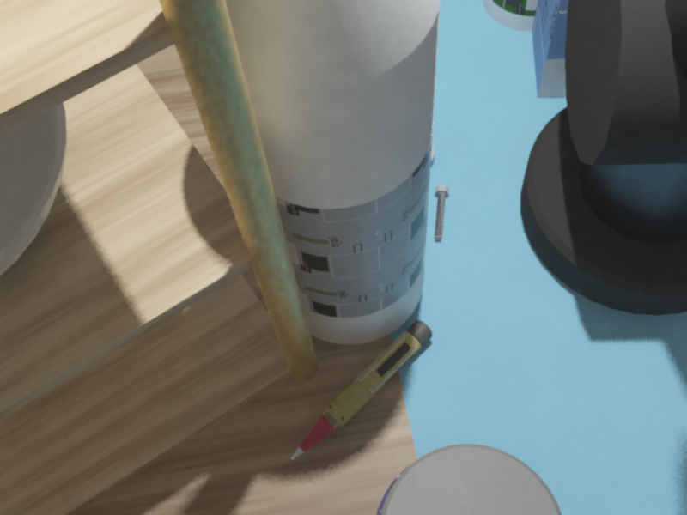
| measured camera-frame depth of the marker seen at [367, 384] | 46 cm. |
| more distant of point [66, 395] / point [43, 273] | Point [66, 395]. |
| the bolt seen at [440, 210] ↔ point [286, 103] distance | 24 cm. |
